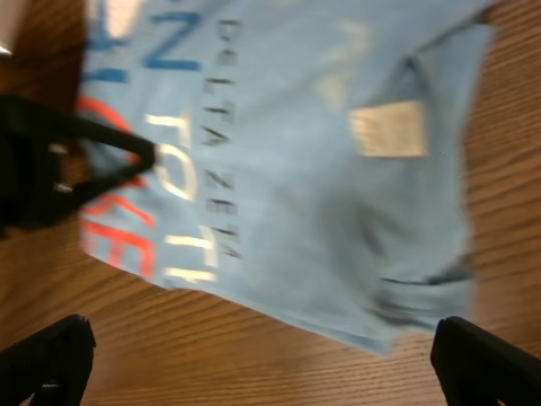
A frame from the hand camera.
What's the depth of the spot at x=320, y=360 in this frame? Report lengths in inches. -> 10.5 inches
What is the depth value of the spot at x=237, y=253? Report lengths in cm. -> 24.5 centimetres
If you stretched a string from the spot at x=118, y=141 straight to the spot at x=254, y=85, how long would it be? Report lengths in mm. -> 88 millimetres
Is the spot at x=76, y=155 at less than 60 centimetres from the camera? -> Yes
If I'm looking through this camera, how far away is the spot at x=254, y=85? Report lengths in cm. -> 21.4 centimetres
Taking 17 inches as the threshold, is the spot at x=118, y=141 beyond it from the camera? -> No
